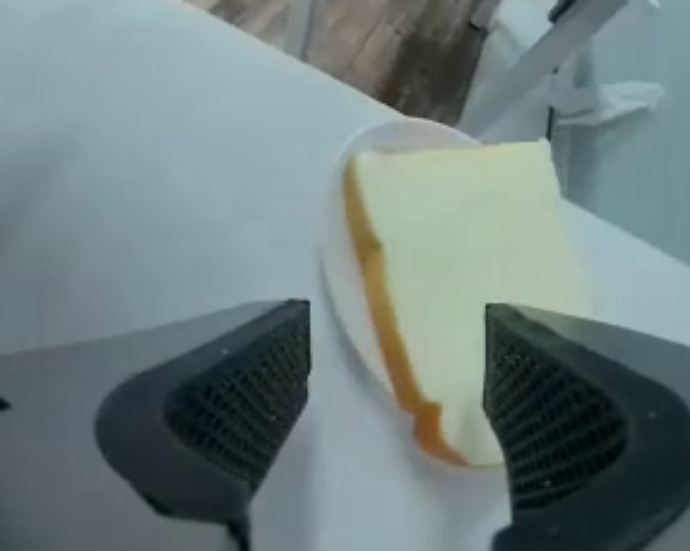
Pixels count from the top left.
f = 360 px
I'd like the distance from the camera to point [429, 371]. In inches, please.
Its depth is about 6.4 inches.

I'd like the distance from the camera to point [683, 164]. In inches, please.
Its depth is about 22.2 inches.

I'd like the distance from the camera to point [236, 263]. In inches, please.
Its depth is about 6.2 inches.

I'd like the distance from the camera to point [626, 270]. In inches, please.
Its depth is about 8.4 inches.

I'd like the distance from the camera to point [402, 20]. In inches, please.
Its depth is about 42.1 inches.

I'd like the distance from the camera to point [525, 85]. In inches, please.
Its depth is about 22.8 inches.

